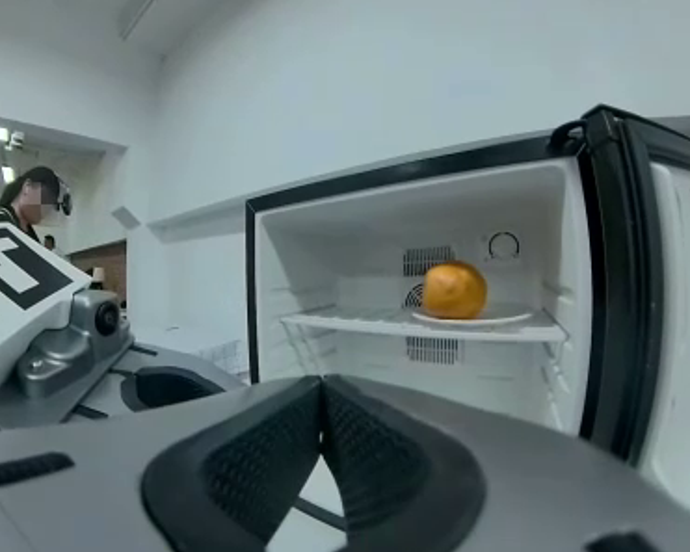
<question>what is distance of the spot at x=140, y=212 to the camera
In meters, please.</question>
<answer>2.113 m</answer>
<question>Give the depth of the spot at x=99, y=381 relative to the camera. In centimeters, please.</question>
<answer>10.9 cm</answer>
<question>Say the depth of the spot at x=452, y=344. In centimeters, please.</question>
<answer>46.4 cm</answer>
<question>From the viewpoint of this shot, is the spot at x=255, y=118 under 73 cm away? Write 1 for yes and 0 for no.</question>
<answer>0</answer>
